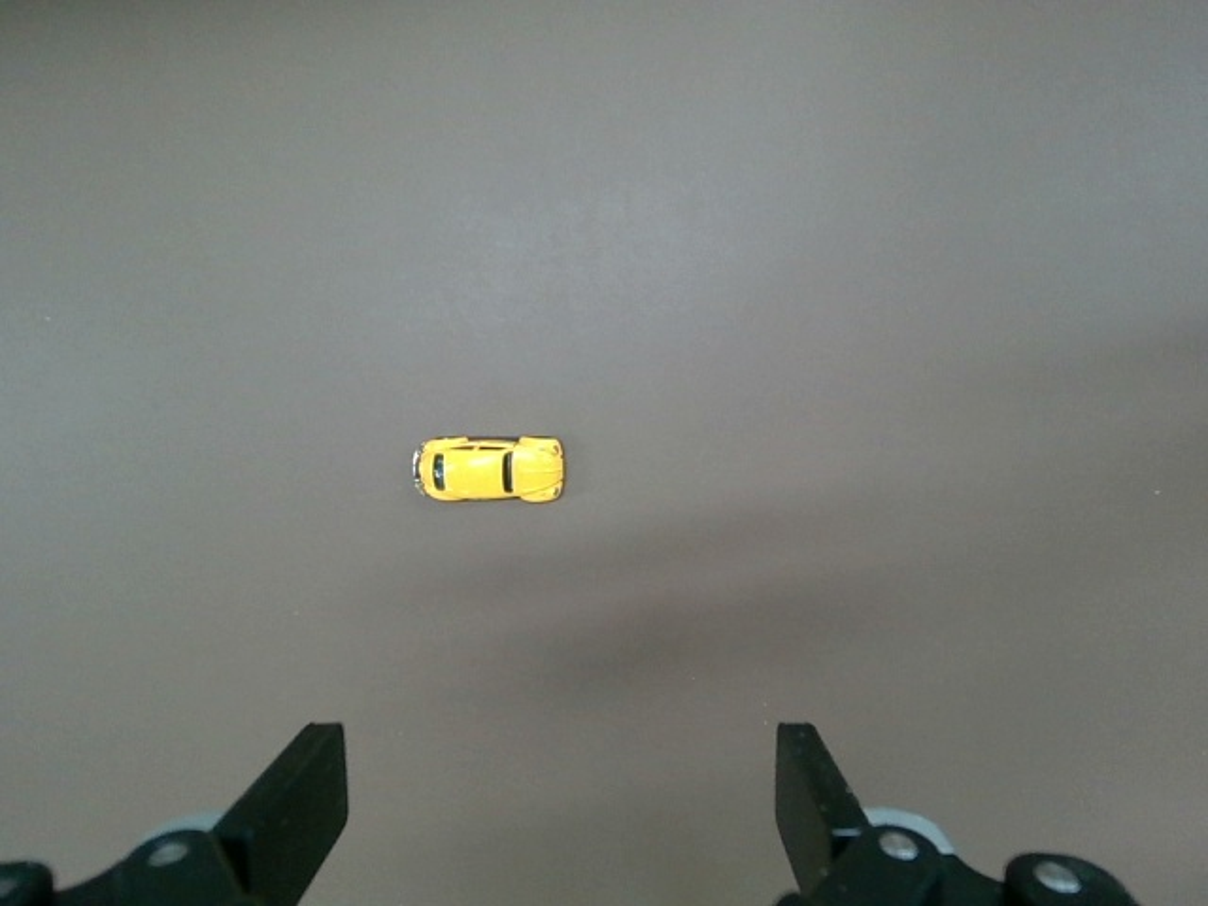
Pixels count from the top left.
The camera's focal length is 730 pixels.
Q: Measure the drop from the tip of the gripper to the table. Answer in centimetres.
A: The tips are 39.1 cm up.
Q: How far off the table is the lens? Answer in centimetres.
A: The camera is at 54.5 cm.
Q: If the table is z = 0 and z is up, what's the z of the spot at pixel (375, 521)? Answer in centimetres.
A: Its height is 0.0 cm.
